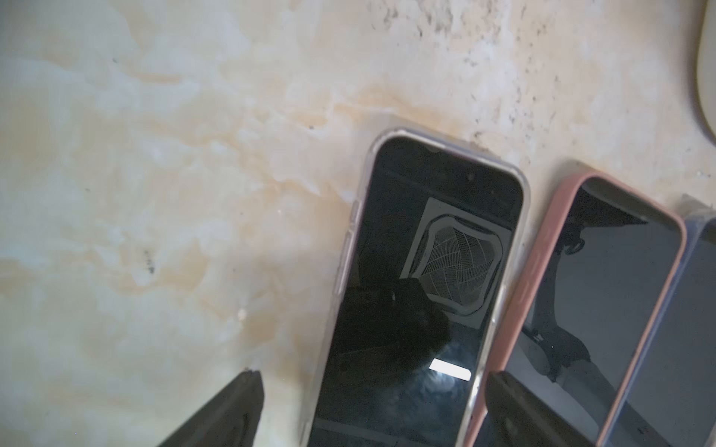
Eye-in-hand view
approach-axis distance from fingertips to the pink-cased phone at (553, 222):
4.4 cm
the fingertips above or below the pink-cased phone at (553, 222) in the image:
Below
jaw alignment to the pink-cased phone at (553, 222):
Right by 8.8 cm and up by 4.0 cm
